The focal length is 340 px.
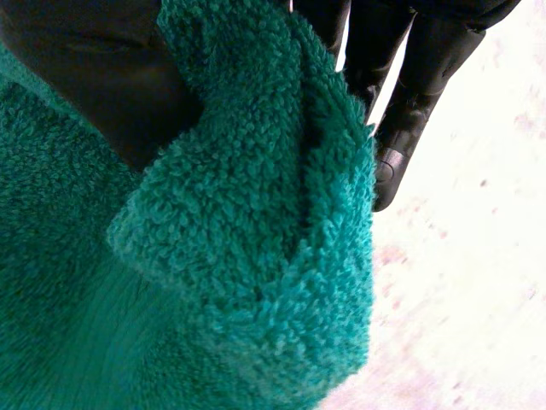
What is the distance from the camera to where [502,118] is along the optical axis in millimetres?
641

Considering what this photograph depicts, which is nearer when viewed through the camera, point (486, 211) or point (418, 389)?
point (418, 389)

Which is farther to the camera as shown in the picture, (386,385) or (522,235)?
(522,235)

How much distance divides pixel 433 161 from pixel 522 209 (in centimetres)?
20.9

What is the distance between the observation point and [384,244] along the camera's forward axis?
0.512 m

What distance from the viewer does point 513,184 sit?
24.37 inches

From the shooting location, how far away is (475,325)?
53.9 centimetres

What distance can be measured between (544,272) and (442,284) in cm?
23.5

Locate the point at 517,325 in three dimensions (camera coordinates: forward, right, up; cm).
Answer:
(56.6, 42.1, -20.9)

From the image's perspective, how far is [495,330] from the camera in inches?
21.63

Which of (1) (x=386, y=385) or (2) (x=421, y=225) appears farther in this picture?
(2) (x=421, y=225)

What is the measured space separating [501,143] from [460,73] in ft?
0.507

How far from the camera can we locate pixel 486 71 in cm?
65.1

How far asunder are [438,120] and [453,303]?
31.2 cm

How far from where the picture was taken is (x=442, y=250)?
1.787 ft

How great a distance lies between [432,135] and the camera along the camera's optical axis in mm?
583

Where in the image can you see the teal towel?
(256, 239)

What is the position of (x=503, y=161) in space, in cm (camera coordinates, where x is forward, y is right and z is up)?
(62.2, 43.7, 7.7)
